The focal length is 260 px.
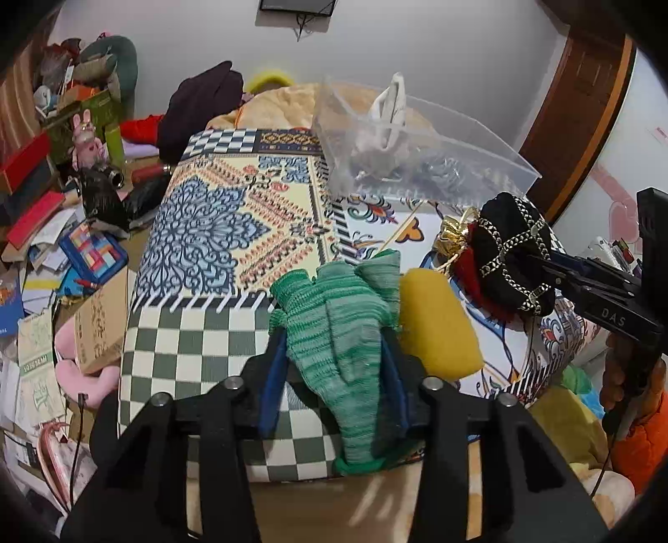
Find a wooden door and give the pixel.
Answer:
[580,105]

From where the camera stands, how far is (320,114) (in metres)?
0.258

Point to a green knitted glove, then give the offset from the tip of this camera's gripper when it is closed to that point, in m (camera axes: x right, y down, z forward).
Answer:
(342, 330), offset (0.004, -0.010, -0.026)

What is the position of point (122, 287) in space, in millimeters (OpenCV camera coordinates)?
(-290, 24, 260)

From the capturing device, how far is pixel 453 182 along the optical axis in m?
0.226

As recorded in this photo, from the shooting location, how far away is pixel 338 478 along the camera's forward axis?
0.104 meters

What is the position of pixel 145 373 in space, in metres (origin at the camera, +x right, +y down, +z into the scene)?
(-0.104, 0.056, 0.103)

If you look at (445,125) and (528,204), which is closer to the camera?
(528,204)

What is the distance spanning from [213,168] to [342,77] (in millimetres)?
1515

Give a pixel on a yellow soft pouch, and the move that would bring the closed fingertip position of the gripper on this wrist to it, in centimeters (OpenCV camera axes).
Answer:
(436,322), offset (5.1, -0.9, -1.2)

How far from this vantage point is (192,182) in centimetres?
20.2

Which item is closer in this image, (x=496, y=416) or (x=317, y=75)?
(x=496, y=416)

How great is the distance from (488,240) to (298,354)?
0.483 ft

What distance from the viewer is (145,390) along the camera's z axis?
0.320 feet

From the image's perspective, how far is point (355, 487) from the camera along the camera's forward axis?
10.2 cm

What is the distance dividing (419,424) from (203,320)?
122 mm

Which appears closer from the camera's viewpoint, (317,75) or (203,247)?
(203,247)

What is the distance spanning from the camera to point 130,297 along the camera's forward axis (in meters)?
0.258

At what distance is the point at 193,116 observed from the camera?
0.585 m

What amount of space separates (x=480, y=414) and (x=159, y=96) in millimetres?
1858
